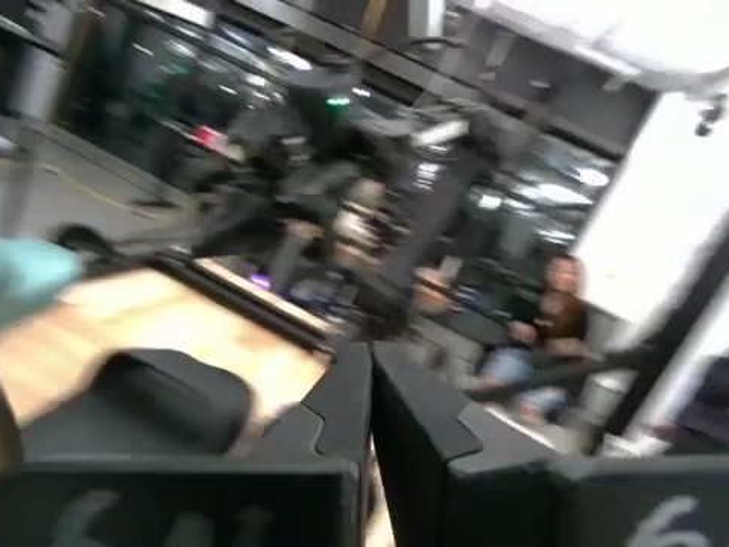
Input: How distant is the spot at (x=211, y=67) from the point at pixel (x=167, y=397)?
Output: Roughly 16.7 feet.
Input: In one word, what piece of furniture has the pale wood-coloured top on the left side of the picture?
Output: Table
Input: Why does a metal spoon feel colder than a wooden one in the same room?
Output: Metal conducts heat away from your hand faster than wood does.
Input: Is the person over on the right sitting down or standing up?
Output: The person on the right is sitting down.
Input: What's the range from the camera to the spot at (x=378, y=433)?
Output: Roughly 0.3 feet.
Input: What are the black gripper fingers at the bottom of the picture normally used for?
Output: They are used for grasping and holding objects.
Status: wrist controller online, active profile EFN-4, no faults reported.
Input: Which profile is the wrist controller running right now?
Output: The wrist controller is running profile EFN-4.
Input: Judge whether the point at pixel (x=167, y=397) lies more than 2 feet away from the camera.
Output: No.
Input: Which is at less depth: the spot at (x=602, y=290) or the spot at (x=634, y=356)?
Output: The spot at (x=634, y=356).
